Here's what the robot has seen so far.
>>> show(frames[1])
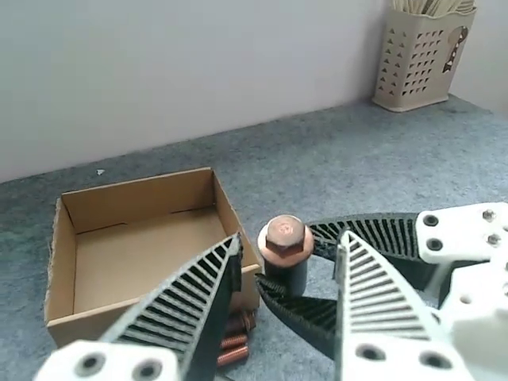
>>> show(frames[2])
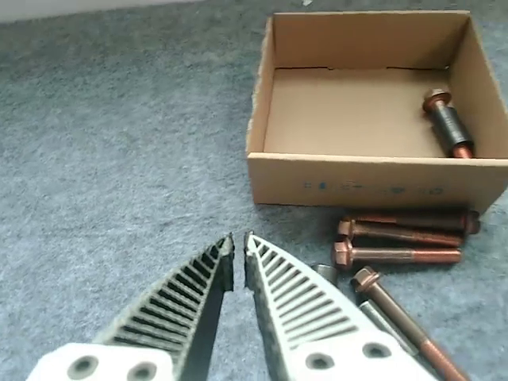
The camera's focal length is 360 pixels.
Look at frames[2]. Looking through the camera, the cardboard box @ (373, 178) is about 21 centimetres away.
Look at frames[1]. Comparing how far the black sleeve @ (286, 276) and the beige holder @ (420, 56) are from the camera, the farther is the beige holder.
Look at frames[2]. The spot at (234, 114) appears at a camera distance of 31 centimetres.
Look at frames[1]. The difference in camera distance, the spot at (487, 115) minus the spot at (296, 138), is 10 centimetres.
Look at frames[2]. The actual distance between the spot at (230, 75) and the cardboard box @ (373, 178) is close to 19 centimetres.
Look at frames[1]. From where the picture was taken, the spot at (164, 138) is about 53 centimetres away.
